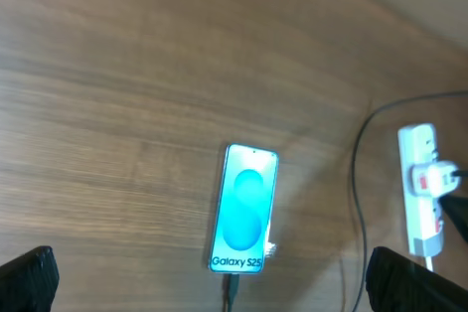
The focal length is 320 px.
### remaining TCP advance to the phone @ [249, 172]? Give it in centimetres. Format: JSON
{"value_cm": 25.2}

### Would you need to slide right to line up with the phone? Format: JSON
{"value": true}

